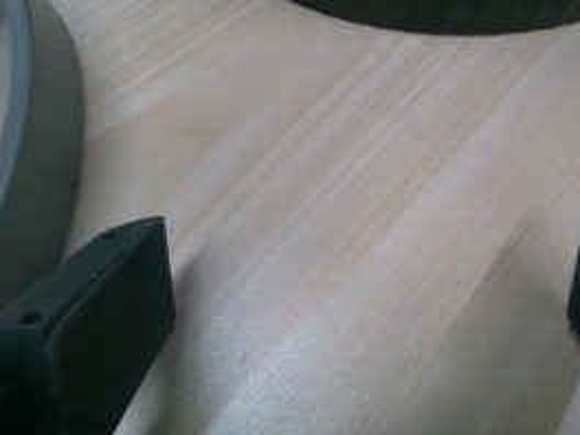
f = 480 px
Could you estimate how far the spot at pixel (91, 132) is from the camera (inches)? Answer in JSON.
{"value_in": 5.0}
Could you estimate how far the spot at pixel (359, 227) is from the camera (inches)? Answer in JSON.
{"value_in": 4.4}
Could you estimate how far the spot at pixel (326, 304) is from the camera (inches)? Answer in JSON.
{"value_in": 4.1}
